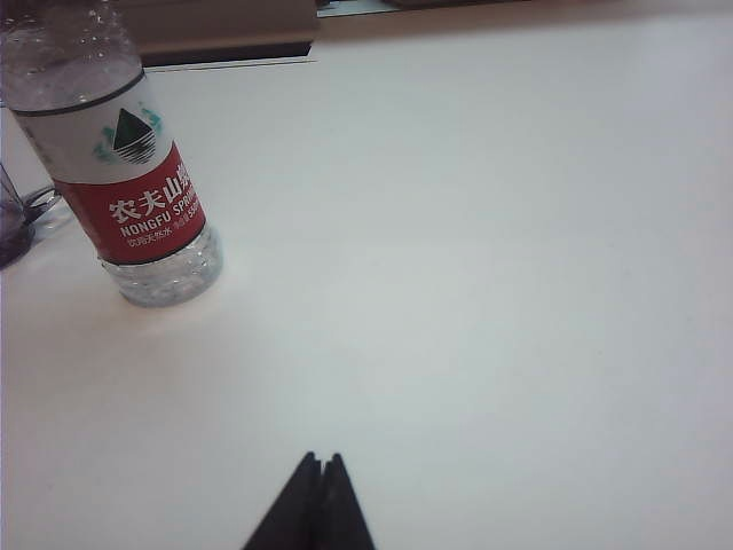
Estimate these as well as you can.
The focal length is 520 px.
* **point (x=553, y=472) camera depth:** 218 millimetres
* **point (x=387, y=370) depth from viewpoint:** 264 millimetres
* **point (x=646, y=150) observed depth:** 389 millimetres
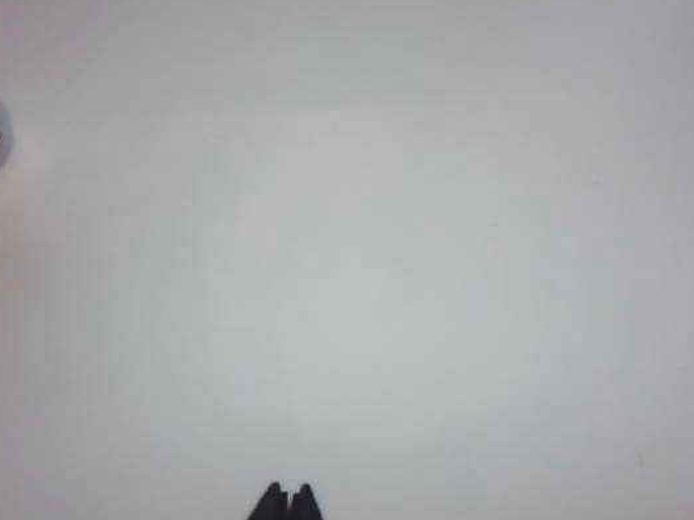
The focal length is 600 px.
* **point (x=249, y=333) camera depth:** 216 millimetres
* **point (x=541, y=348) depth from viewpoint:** 208 millimetres
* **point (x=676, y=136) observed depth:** 282 millimetres
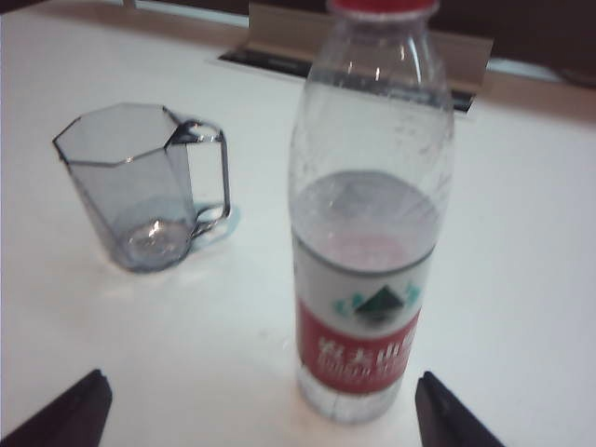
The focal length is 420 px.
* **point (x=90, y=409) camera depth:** 92 millimetres
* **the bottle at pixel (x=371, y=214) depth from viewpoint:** 146 millimetres
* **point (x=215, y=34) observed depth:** 721 millimetres
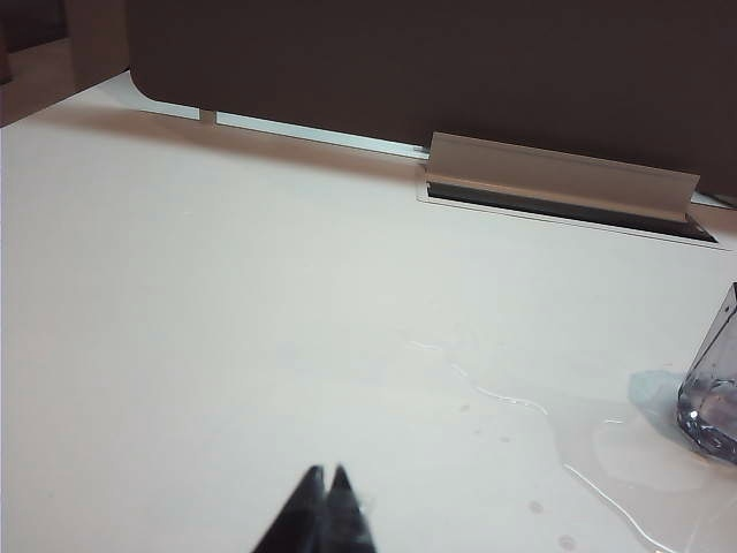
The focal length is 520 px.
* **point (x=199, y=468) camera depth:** 283 millimetres
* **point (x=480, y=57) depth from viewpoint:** 669 millimetres
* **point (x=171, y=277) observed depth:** 425 millimetres
